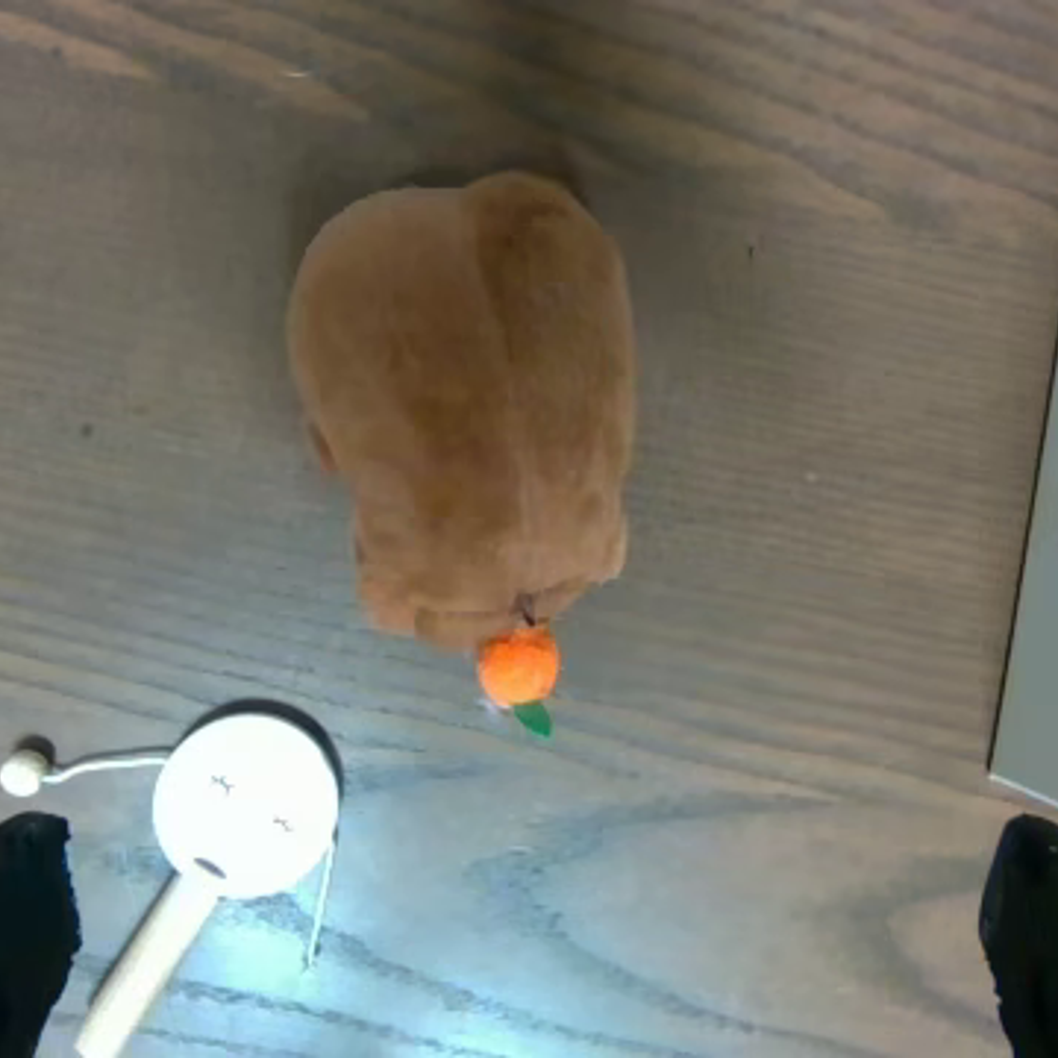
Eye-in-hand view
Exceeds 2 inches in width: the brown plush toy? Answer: Yes
